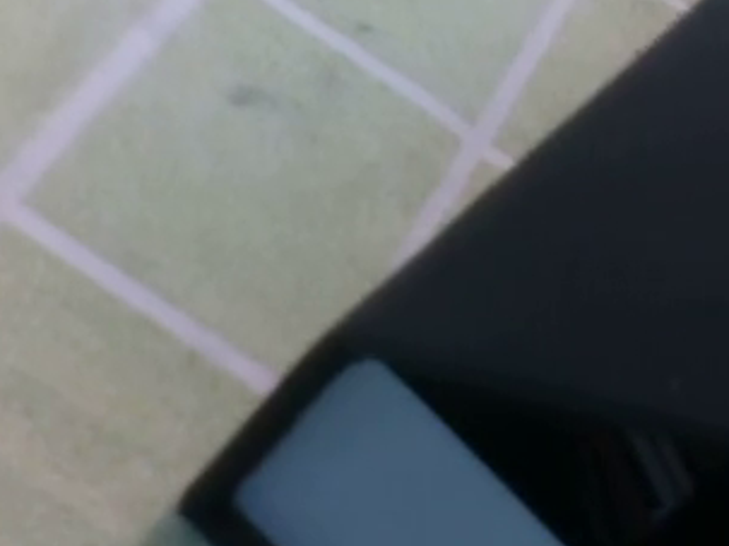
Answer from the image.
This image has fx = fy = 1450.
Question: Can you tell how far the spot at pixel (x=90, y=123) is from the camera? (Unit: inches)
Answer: I'd estimate 6.1in.

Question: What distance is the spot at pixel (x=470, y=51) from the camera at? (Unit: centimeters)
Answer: About 18.6cm from the camera.

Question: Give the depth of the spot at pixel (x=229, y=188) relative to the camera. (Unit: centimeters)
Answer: Approximately 16.0cm.

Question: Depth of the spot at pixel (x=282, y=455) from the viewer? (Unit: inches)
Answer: 4.9in or so.

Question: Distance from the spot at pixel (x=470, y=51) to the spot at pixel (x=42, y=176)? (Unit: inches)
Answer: About 2.4in.

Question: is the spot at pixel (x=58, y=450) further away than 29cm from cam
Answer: no

